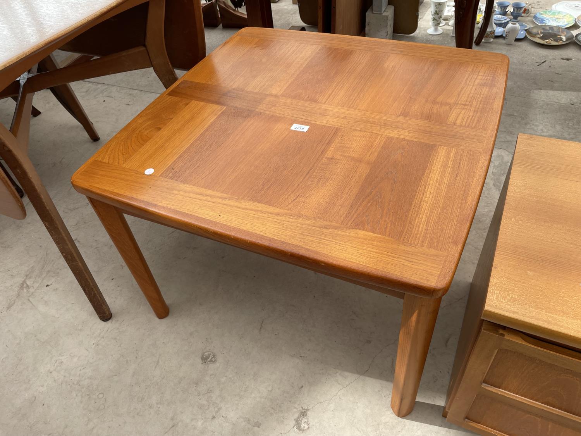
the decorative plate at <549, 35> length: 0.24 m
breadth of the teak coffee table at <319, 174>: 0.90 m
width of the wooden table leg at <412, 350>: 0.07 m
